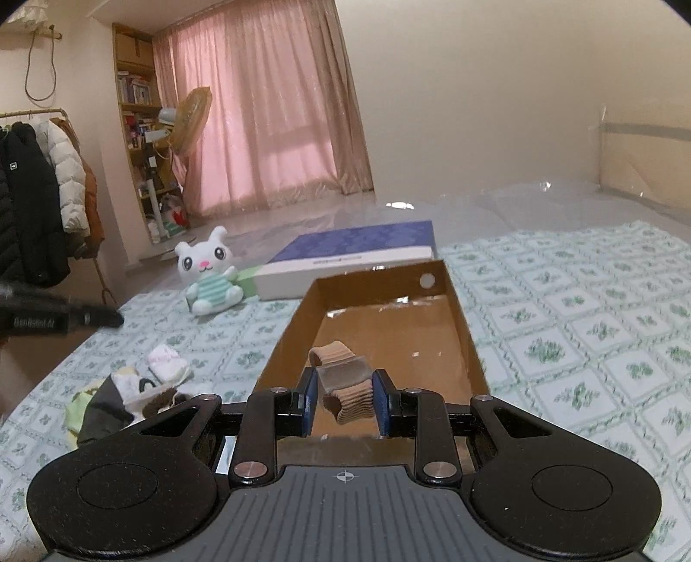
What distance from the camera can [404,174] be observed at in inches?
52.53

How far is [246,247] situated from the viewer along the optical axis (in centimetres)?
116.0

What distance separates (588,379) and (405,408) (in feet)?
1.035

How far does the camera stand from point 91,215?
1.024m

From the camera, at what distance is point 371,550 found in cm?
3.8

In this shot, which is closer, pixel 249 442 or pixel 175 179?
pixel 249 442

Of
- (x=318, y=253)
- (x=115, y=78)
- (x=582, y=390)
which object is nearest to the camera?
(x=582, y=390)

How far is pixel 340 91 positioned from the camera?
1.755 metres

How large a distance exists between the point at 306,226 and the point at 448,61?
0.991 m

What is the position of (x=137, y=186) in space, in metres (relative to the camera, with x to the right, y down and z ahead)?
(-1.329, -0.716, 1.673)

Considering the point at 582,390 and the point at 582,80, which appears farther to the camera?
the point at 582,80

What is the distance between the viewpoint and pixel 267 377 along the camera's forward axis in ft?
1.078

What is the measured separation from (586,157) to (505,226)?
1.011 meters

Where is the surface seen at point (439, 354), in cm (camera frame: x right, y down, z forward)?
(11.9, 6.9, 39.1)

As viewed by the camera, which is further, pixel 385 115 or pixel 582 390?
pixel 385 115

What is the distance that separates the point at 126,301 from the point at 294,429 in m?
1.991

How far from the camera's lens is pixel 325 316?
0.544m

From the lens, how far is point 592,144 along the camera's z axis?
3.755ft

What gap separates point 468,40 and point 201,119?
1475 mm

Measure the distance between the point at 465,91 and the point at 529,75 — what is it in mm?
367

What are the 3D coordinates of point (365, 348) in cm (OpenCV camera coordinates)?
(2.8, 6.7, 43.9)

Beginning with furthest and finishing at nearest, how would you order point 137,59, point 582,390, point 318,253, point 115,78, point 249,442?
point 137,59
point 115,78
point 318,253
point 582,390
point 249,442

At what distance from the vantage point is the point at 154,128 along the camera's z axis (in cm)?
154.4
